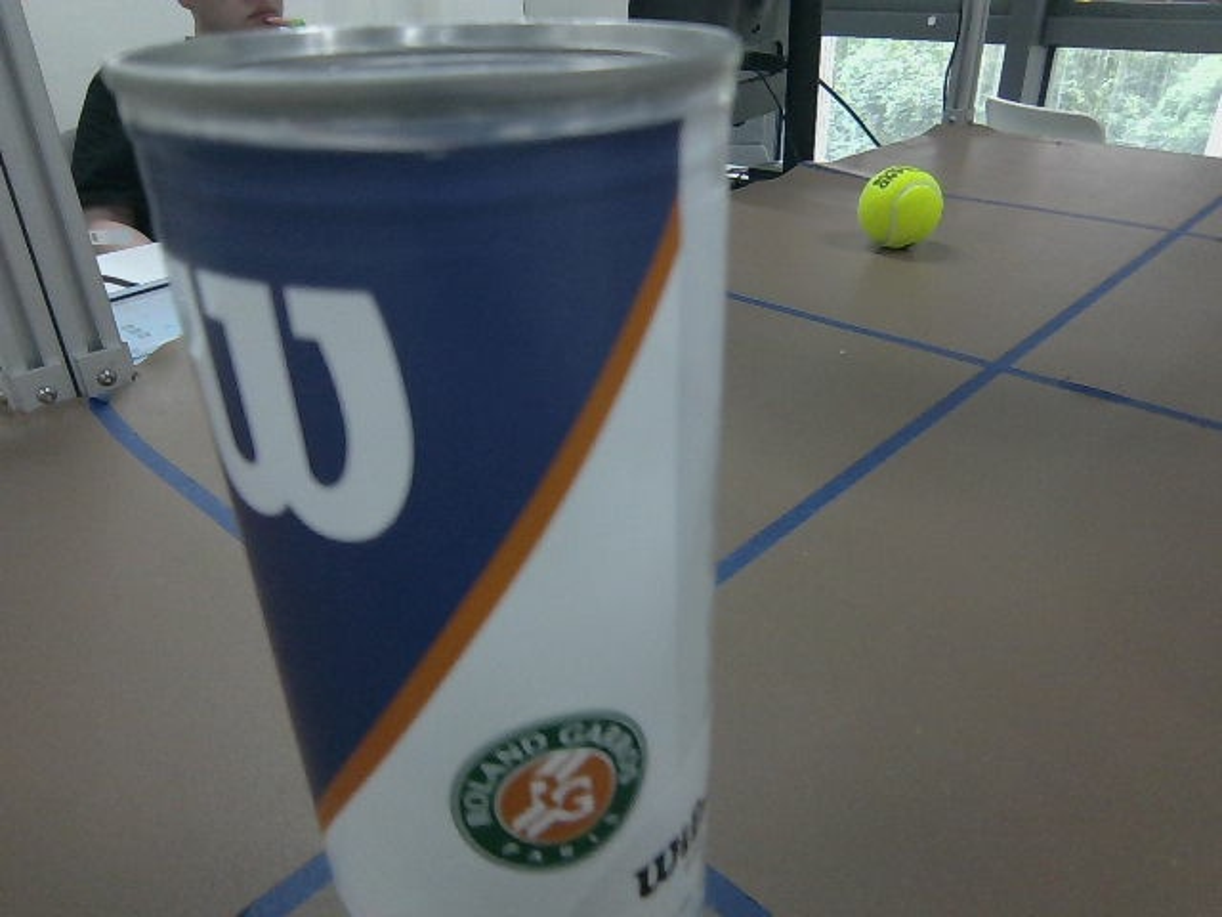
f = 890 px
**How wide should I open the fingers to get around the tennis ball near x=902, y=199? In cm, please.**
6.7 cm.

